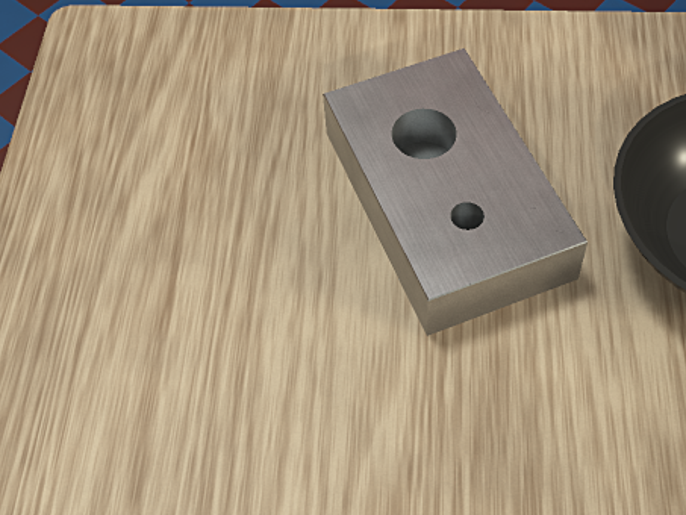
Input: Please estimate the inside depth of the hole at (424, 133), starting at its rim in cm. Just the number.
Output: 2
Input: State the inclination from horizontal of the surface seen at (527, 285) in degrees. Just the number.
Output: 90
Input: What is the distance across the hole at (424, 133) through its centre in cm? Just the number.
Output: 3
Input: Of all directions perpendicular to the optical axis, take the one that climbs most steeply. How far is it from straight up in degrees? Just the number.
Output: 57
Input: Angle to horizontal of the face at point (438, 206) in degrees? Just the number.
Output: 0
